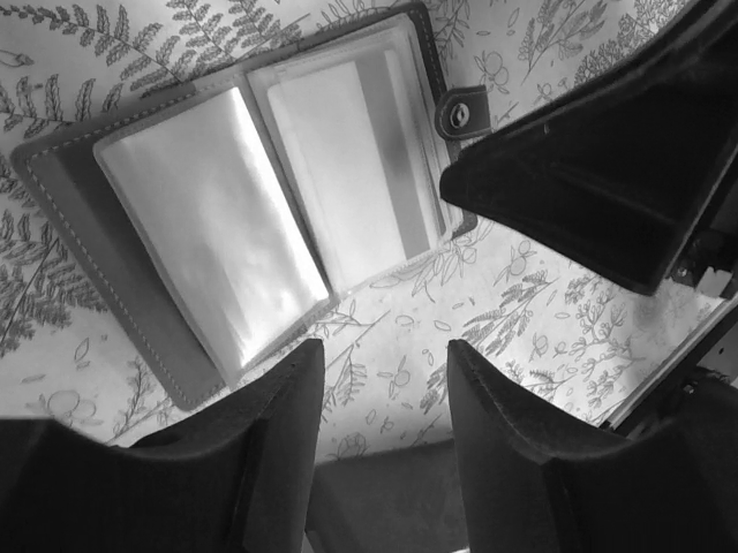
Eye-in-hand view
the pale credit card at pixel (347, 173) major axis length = 0.086 meters
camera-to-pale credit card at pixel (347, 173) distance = 0.196 meters
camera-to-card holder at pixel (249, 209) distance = 0.178 meters
